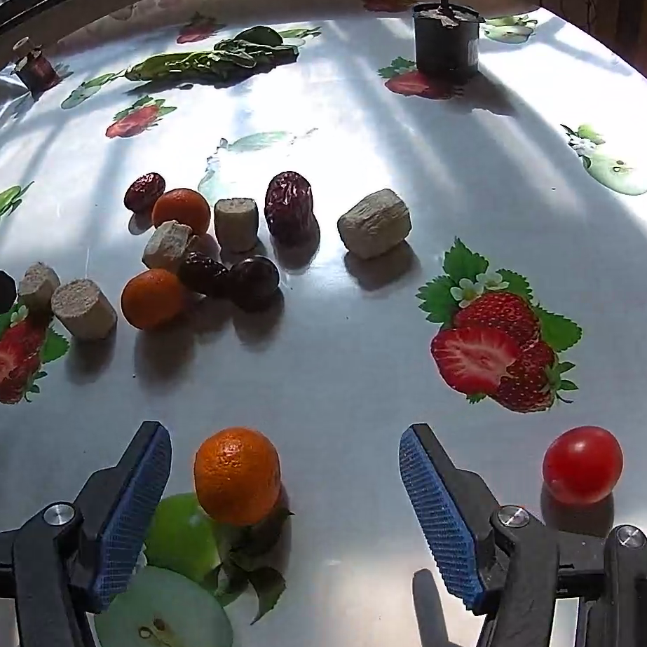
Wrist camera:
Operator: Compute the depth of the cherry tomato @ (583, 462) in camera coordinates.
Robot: approx. 11.1 centimeters
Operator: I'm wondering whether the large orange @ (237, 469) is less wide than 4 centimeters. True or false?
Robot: true
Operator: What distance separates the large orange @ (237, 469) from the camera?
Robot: approx. 13.3 centimeters
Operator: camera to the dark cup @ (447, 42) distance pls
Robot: approx. 27.9 centimeters
